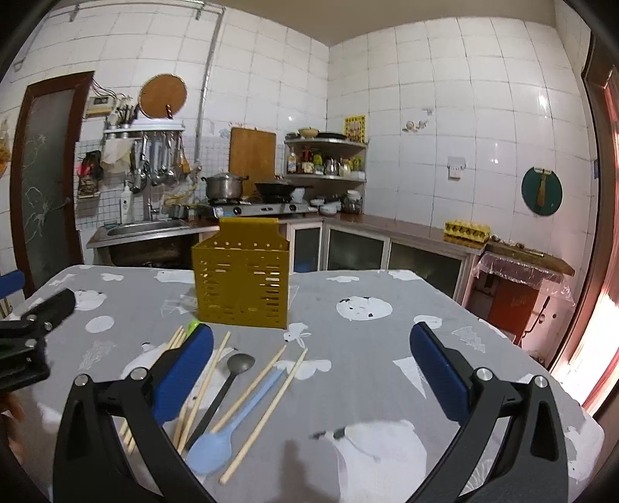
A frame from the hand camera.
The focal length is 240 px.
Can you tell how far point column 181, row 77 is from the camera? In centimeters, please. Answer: Its depth is about 120.1 centimeters.
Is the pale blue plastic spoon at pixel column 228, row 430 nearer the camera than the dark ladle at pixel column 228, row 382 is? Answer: Yes
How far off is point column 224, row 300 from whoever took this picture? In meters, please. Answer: About 0.354 meters.
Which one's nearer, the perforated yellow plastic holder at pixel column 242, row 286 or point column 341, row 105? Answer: The perforated yellow plastic holder at pixel column 242, row 286.
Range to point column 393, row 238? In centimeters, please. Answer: 134.9 centimeters, roughly.
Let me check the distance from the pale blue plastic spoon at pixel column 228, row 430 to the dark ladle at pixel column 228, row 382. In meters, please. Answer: Roughly 0.070 meters.
